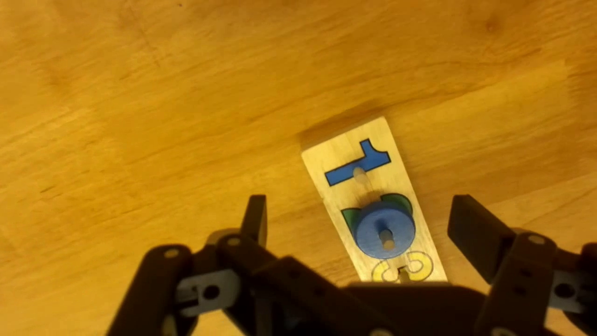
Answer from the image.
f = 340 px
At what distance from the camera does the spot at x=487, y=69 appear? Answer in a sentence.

The depth is 19.5 centimeters.

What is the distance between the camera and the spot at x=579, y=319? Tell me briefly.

Looks like 11.2 centimeters.

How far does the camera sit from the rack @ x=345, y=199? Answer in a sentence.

Its depth is about 22.1 centimeters.

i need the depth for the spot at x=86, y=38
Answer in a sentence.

I'd estimate 19.6 centimeters.

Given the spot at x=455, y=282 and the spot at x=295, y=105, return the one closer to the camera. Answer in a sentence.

The spot at x=295, y=105 is in front.

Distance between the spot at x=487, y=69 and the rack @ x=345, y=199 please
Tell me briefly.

About 11.1 centimeters apart.

